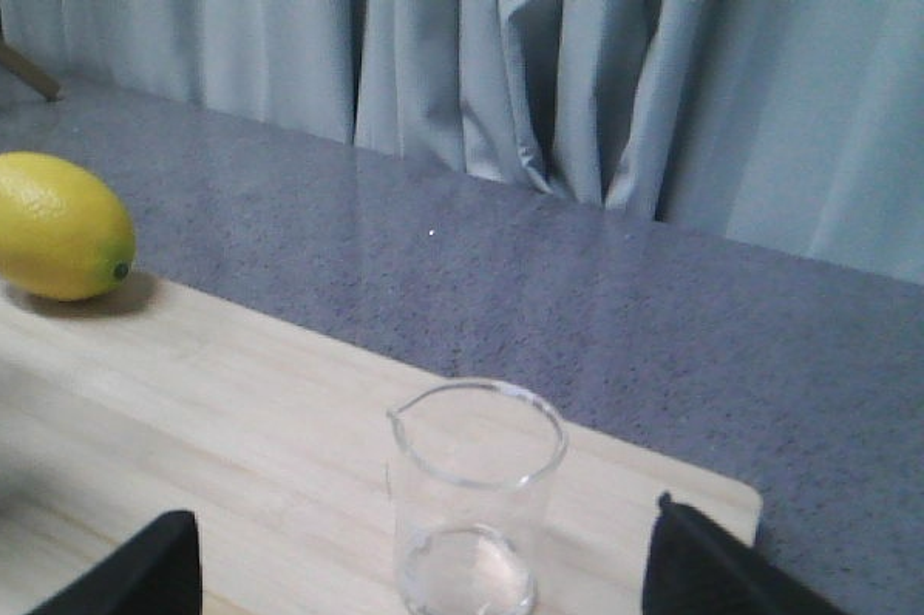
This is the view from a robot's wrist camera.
How far do the arm's fingertips sit from the lemon at x=47, y=224? Roughly is fine. About 12 in
